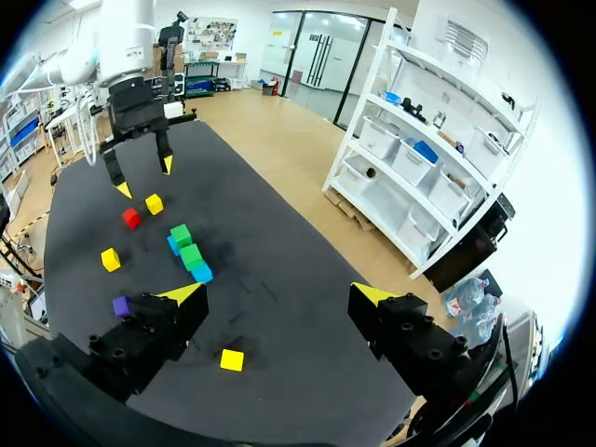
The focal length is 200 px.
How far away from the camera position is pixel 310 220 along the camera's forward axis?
1462 millimetres

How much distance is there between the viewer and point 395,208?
1545mm

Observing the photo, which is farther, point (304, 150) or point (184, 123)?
point (304, 150)

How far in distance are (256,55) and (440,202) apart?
403.6 cm

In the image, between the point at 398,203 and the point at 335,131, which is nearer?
the point at 398,203

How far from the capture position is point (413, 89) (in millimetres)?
1119

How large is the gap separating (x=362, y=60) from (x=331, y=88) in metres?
0.78

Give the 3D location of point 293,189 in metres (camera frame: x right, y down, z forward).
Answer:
(0.070, -0.231, 1.655)

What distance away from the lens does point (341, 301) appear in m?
0.35

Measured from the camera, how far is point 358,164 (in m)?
1.45

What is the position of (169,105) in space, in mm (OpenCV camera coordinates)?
(-1291, -1235, 1646)

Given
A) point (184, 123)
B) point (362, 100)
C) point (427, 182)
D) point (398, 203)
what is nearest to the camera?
point (184, 123)

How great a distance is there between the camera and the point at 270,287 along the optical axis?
0.34 meters

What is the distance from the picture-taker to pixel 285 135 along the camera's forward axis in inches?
91.16

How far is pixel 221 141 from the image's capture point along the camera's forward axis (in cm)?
63.3

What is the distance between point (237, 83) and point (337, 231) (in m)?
3.48

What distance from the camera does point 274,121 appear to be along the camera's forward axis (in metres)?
2.55

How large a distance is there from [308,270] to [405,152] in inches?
44.44

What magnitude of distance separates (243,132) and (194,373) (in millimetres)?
2335

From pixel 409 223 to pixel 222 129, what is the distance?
2155mm

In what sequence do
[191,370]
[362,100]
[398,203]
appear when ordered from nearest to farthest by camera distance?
1. [191,370]
2. [362,100]
3. [398,203]

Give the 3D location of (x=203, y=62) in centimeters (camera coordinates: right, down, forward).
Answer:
(-129.6, -244.0, 219.8)

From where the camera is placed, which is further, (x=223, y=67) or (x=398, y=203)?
(x=223, y=67)
